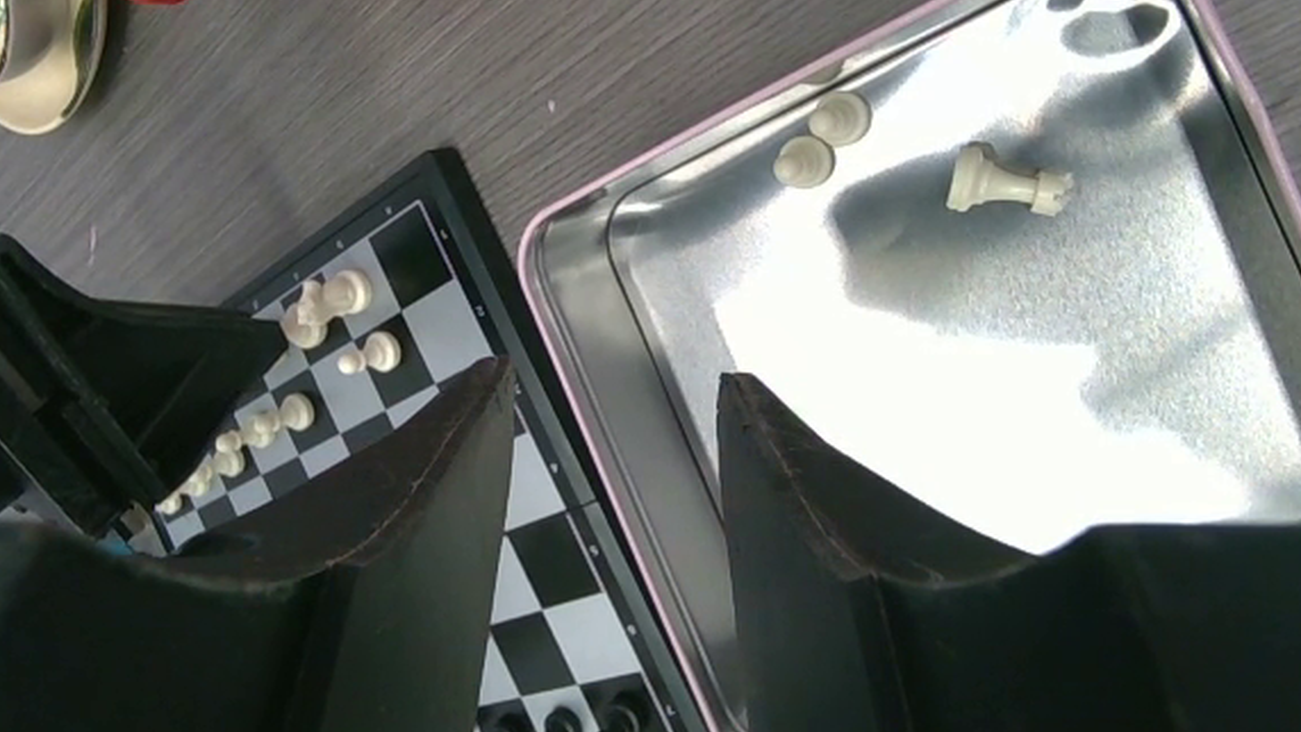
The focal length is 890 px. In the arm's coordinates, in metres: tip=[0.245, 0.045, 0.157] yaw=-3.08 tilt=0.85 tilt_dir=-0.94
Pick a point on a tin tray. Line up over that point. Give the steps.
Tin tray: at (1174, 419)
Spot straight below the gripper: (863, 267)
Gap right in the image ≈ 0.084 m
Gap up in the image ≈ -0.033 m
Image right, in the arm's axes = (cos(yaw), sin(yaw)) = (cos(-3.08), sin(-3.08)) = (-0.998, -0.062)
Image up, in the arm's axes = (-sin(yaw), cos(yaw)) = (0.062, -0.998)
Move = gap right × image right + gap up × image up = 0.084 × (-0.998, -0.062) + (-0.033) × (0.062, -0.998) = (-0.086, 0.028) m
Target = tip + move = (0.245, 0.045) + (-0.086, 0.028) = (0.159, 0.073) m
Length of the move = √((-0.086)² + 0.028²) = 0.090 m
Lined up already (within 0.02 m)? 0.090 ≥ 0.02, so no
